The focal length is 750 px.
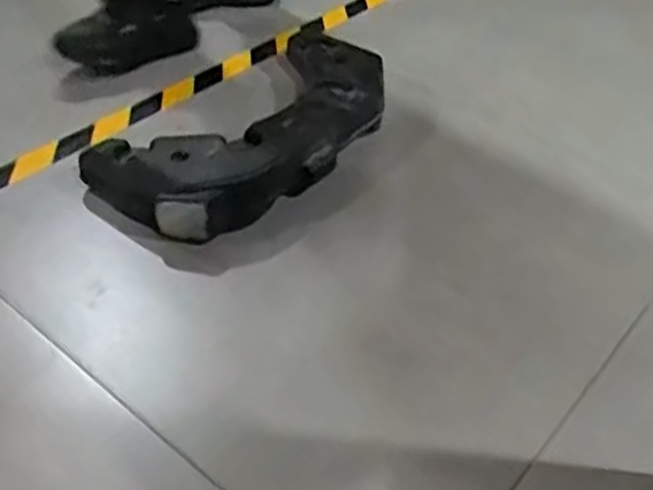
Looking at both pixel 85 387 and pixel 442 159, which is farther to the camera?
pixel 442 159

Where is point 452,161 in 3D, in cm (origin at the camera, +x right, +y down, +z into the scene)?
(20.5, -13.6, 124.1)

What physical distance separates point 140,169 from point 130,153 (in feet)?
0.241

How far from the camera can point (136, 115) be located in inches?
46.39

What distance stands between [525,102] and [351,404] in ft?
2.021

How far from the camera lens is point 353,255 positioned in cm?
101.2

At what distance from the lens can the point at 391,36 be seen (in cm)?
151.4

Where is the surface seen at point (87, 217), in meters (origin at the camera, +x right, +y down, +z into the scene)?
(-0.307, -0.035, 0.957)

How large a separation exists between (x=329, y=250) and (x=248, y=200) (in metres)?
0.127

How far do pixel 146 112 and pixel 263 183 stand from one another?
0.333m

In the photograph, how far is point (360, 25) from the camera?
4.882 ft

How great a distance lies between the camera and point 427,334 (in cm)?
97.4

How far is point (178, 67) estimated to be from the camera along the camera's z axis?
135.4 cm

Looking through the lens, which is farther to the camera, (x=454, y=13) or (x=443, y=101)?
(x=454, y=13)

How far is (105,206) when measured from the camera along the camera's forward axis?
0.963m

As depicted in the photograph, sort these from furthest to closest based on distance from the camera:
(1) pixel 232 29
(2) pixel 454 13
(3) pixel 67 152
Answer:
(2) pixel 454 13, (1) pixel 232 29, (3) pixel 67 152

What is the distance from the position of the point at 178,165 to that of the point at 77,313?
23.4 cm

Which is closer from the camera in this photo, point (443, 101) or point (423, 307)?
point (423, 307)

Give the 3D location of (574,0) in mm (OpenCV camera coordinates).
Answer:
(563, -556, 1746)

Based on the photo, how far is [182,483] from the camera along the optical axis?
69.0cm

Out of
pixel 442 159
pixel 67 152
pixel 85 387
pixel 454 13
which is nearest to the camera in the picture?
pixel 85 387

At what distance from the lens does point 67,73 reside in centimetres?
124.2

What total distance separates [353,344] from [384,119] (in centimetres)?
43.1
